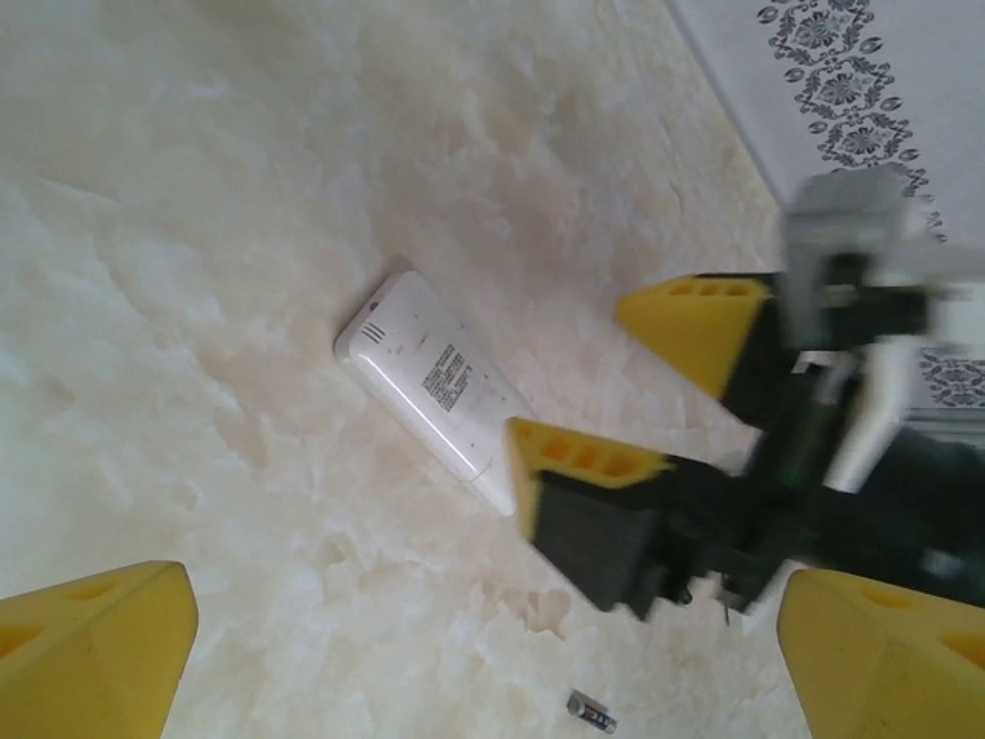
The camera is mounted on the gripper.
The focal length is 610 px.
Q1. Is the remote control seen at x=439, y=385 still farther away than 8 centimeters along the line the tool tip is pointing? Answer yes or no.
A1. yes

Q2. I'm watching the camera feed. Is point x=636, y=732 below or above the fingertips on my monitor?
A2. below

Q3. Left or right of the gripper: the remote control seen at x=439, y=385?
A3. left

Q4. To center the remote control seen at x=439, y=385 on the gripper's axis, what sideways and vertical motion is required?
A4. 2.2 centimeters left and 5.4 centimeters down

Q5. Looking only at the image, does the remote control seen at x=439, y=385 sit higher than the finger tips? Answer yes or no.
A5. yes

